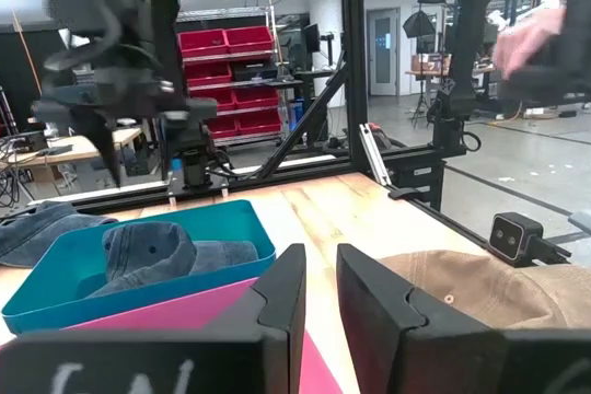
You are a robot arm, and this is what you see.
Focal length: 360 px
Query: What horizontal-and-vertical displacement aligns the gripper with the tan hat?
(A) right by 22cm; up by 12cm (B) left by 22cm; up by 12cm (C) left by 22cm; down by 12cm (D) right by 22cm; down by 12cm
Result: (D)
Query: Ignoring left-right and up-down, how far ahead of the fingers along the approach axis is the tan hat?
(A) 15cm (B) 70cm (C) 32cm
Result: (A)
